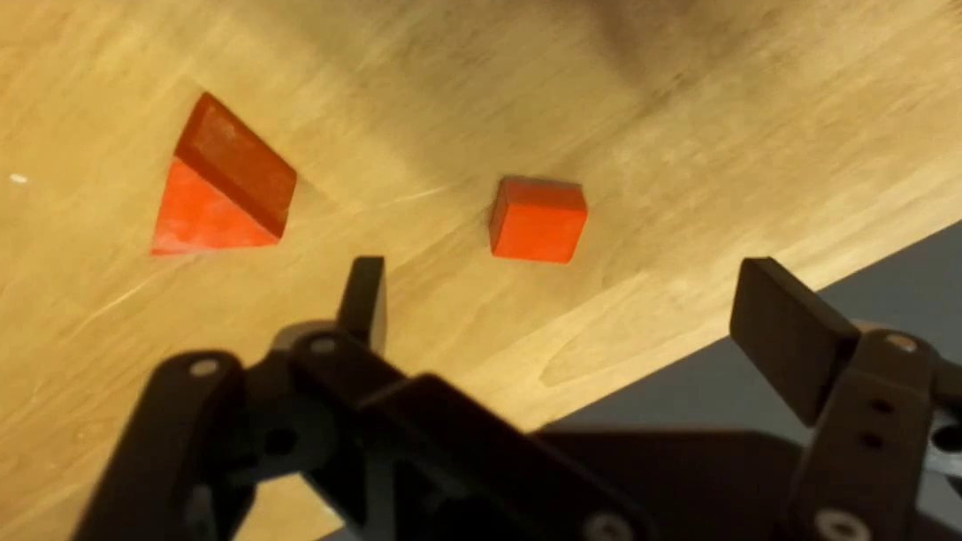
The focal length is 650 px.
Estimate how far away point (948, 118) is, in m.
0.249
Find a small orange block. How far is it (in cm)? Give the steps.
Pixel: (538, 224)
Opposite edges: (533, 260), (542, 179)
Size in pixels = √((542 - 533)² + (260 - 179)²) = 81 px
Physical size ≈ 3.3 cm
Depth = focal length · physical size / size in pixels = 650 · 3.3 / 81 = 26.5 cm
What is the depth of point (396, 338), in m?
0.317
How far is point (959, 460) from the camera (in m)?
0.115
